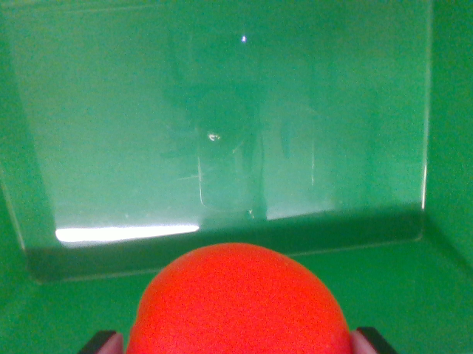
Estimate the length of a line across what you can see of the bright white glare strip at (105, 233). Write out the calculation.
True span ≈ 11.2 cm
Endpoints: (55, 235), (193, 231)
Apparent span = √((193 - 55)² + (235 - 231)²) = 138 px
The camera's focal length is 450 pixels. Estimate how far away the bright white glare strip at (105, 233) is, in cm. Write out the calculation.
Distance = focal length × true span / apparent span = 450 × 11.2 / 138 = 36.5 cm
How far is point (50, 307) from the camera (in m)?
0.365
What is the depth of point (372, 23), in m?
0.336
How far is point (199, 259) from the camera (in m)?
0.135
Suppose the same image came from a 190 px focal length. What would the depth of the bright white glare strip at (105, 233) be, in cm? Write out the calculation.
Distance = focal length × true span / apparent span = 190 × 11.2 / 138 = 15.4 cm
